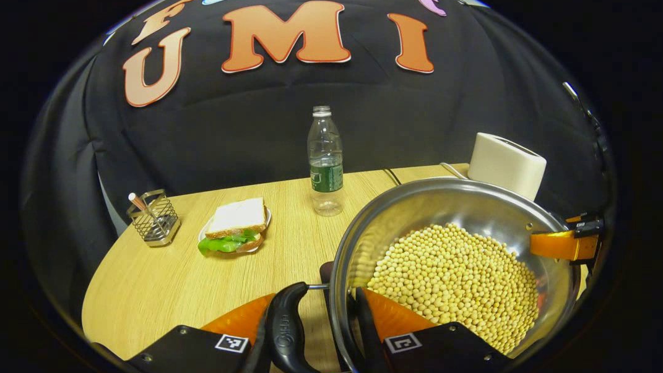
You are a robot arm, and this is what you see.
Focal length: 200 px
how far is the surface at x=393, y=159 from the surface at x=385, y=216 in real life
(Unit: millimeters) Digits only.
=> 487
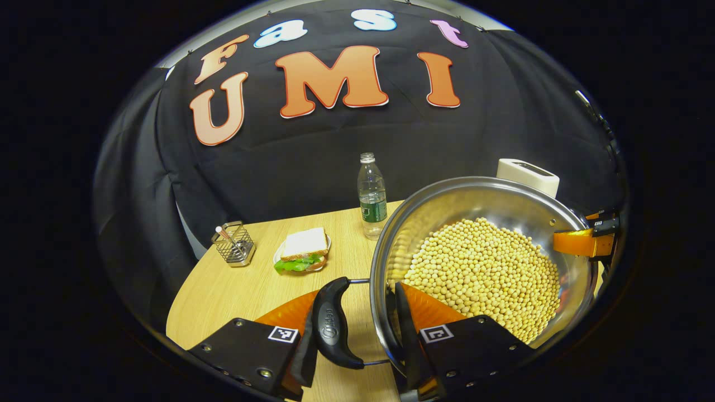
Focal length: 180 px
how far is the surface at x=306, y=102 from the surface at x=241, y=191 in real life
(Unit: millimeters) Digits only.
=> 473
